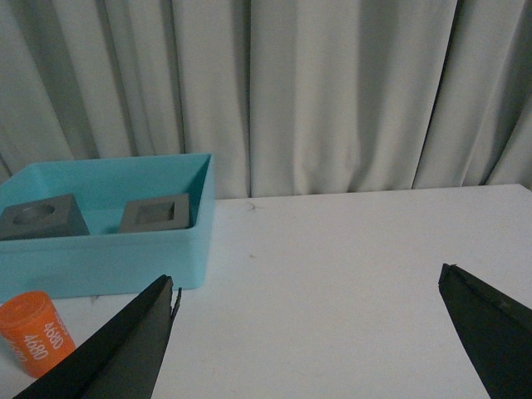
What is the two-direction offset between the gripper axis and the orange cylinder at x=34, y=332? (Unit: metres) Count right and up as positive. [-0.230, -0.194]
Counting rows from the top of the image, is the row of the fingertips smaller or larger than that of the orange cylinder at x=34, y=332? smaller
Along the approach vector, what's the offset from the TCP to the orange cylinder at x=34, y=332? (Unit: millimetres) 133
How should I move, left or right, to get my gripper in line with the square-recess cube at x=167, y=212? left
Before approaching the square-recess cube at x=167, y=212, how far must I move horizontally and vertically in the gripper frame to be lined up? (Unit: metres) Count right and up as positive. [-0.148, -0.175]
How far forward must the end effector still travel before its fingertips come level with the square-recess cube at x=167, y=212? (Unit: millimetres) 321
